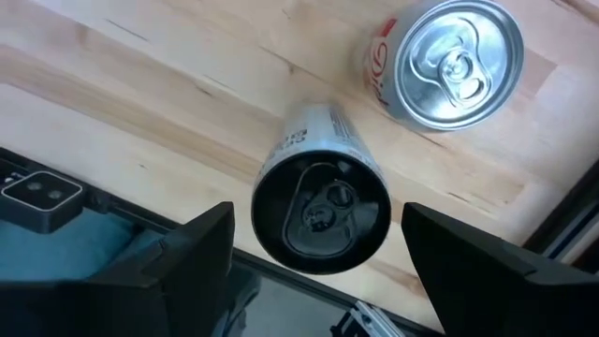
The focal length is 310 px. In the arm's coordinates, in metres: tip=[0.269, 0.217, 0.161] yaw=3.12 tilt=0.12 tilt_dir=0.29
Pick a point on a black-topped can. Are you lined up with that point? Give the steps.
Black-topped can: at (321, 196)
Where the gripper would land: (326, 212)
Gap right in the image ~ -0.002 m
Gap up in the image ~ 0.007 m
Image right, in the arm's axes = (cos(yaw), sin(yaw)) = (cos(3.12), sin(3.12)) = (-1.000, 0.022)
Image up, in the arm's axes = (-sin(yaw), cos(yaw)) = (-0.022, -1.000)
Move = gap right * image right + gap up * image up = -0.002 * (-1.000, 0.022) + 0.007 * (-0.022, -1.000) = (0.002, -0.007) m
New position = tip + move = (0.269, 0.217) + (0.002, -0.007) = (0.271, 0.210) m
Distance to move = sqrt(0.002**2 + (-0.007)**2) = 0.007 m
Lined up (within 0.02 m)? 0.007 < 0.02, so yes
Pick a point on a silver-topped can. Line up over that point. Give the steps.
Silver-topped can: at (445, 62)
Where the gripper would land: (326, 212)
Gap right in the image ~ 0.047 m
Gap up in the image ~ 0.051 m
Image right, in the arm's axes = (cos(yaw), sin(yaw)) = (cos(3.12), sin(3.12)) = (-1.000, 0.022)
Image up, in the arm's axes = (-sin(yaw), cos(yaw)) = (-0.022, -1.000)
Move = gap right * image right + gap up * image up = 0.047 * (-1.000, 0.022) + 0.051 * (-0.022, -1.000) = (-0.048, -0.050) m
New position = tip + move = (0.269, 0.217) + (-0.048, -0.050) = (0.221, 0.167) m
Distance to move = sqrt((-0.048)**2 + (-0.050)**2) = 0.069 m
Lined up already (within 0.02 m)? 0.069 >= 0.02, so no
